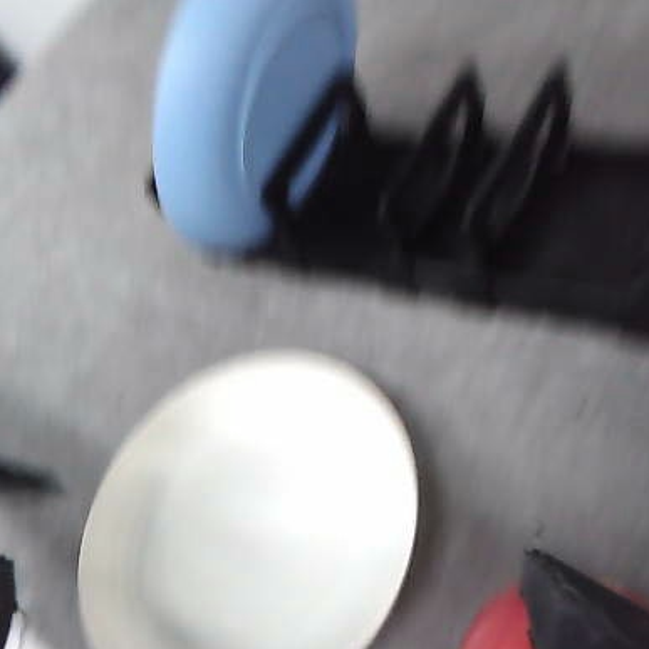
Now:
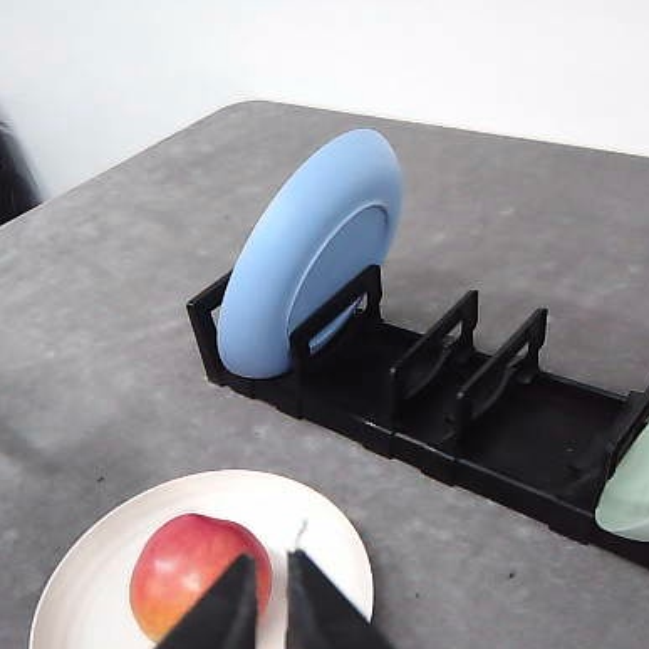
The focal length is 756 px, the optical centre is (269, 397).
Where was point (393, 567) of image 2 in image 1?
[439, 433]
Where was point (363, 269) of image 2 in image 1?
[329, 75]
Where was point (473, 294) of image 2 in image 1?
[469, 64]
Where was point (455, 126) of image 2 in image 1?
out of view
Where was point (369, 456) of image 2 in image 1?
[392, 304]
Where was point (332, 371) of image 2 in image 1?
[332, 210]
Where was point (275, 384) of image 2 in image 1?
[268, 249]
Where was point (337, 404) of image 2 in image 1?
[341, 254]
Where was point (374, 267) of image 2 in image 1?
[345, 67]
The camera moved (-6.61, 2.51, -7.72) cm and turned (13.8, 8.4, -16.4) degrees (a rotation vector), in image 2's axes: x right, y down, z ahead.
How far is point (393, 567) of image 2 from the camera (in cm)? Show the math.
Match in image 1: (439, 433)
Lens distortion: small
Corrected for the turn = (439, 433) rotated by (-13.8, -8.4, 16.4) degrees = (288, 649)
Parallax in x = 288 - 393 = -105 px
Pixels from centre = 288 - 269 = 19 px
Depth = (focal length * move right - pixels from centre * move ahead) / parallax = (756 * (-6.61) - 19 * (-7.72)) / (-105) = (-4997.16 - (-146.68)) / (-105) = -4850.48 / (-105) = 46.2 cm
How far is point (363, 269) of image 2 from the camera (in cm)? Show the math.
Match in image 1: (329, 75)
Lens distortion: small
Corrected for the turn = (329, 75) rotated by (-13.8, -8.4, 16.4) degrees = (276, 285)
Parallax in x = 276 - 363 = -87 px
Pixels from centre = 276 - 269 = 7 px
Depth = (focal length * move right - pixels from centre * move ahead) / parallax = (756 * (-6.61) - 7 * (-7.72)) / (-87) = (-4997.16 - (-54.04)) / (-87) = -4943.12 / (-87) = 56.8 cm
